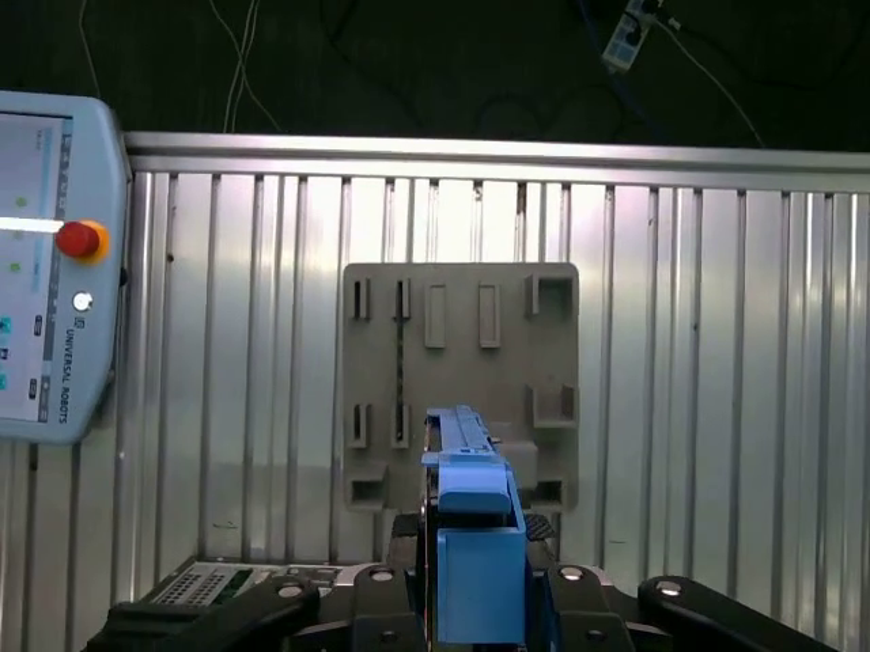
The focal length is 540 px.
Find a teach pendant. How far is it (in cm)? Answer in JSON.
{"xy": [41, 272], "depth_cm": 45.8}
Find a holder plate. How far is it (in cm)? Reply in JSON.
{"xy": [461, 382], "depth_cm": 47.7}
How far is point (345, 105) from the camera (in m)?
1.347
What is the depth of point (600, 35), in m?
1.321
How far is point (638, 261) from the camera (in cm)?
48.8
